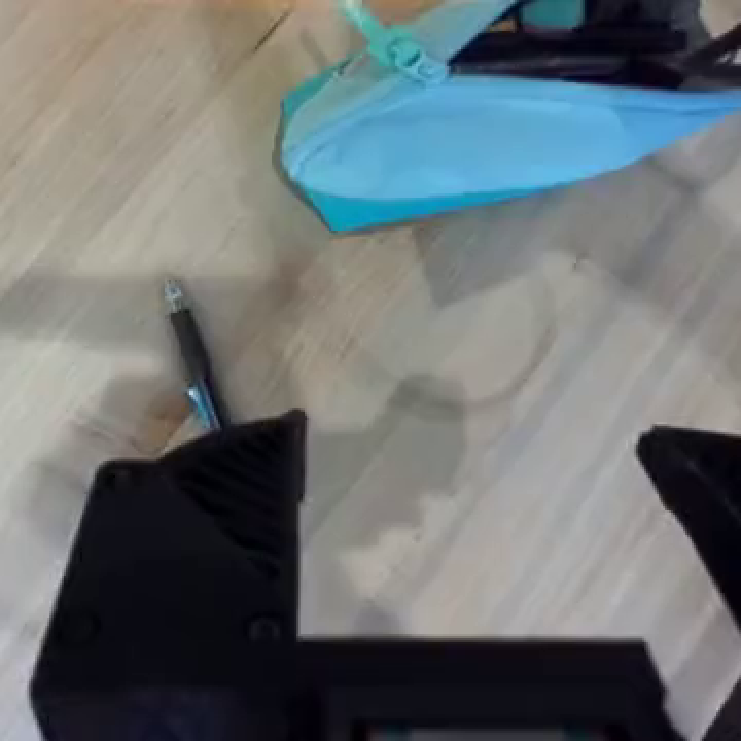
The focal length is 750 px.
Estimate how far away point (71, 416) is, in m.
0.369
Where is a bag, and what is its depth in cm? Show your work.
Pixel: (416, 140)
Endpoints: (285, 115), (725, 115)
Span in pixels = 725 − 285 = 440 px
Physical span ≈ 20.7 cm
Distance = focal length × physical span ÷ span in pixels = 750 × 20.7 ÷ 440 = 35.3 cm
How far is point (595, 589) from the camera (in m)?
0.432
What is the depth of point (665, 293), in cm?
44.3
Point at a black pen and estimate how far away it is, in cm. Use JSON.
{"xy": [200, 381], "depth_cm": 37.5}
